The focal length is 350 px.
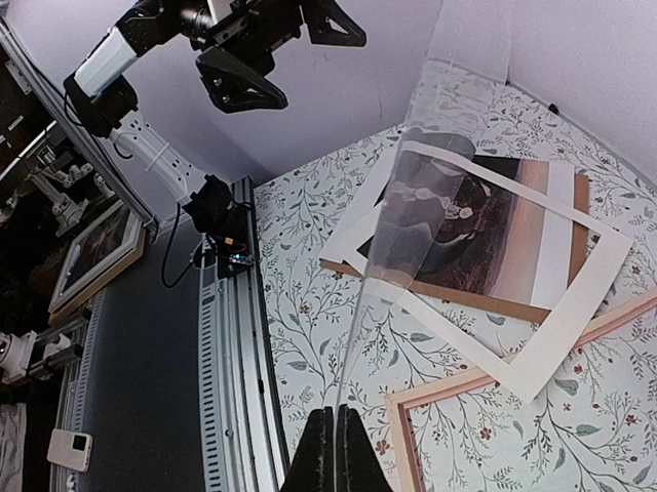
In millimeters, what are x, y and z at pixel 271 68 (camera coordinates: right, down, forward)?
(-56, -168, 303)

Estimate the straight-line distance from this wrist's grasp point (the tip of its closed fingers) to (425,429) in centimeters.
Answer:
33.5

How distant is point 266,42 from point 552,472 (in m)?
0.532

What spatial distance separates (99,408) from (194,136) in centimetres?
63.3

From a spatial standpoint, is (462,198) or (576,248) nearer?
(576,248)

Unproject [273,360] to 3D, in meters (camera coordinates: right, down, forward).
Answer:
(-0.084, 0.174, 0.499)

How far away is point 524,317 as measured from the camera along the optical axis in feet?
1.313

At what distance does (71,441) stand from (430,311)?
2.402 ft

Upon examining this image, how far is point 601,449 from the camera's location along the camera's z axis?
26.0cm

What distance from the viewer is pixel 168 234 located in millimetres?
836

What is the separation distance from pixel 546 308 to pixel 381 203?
337 mm

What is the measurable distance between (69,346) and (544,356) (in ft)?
3.131

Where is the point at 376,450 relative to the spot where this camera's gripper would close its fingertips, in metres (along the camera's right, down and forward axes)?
(0.053, 0.194, 0.273)

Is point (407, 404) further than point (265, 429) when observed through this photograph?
No

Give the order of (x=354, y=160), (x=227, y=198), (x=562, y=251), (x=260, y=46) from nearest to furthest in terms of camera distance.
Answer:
(x=260, y=46), (x=562, y=251), (x=227, y=198), (x=354, y=160)

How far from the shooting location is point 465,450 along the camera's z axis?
1.077 feet

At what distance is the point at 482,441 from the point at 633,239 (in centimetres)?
37.5

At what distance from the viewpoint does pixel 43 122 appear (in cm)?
69.3

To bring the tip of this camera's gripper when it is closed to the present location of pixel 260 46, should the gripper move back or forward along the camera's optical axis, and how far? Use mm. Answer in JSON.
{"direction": "forward", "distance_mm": 194}

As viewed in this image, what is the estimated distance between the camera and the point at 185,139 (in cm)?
74.8

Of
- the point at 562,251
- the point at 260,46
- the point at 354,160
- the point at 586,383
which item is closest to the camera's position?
the point at 260,46

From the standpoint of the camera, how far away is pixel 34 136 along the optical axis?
0.702m

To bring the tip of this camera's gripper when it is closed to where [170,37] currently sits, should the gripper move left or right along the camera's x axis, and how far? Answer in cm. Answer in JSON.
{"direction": "left", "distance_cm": 17.9}

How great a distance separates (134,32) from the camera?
1.037 ft

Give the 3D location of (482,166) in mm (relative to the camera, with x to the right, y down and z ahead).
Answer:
(283, -144, 597)

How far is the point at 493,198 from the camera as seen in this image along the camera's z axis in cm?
54.1
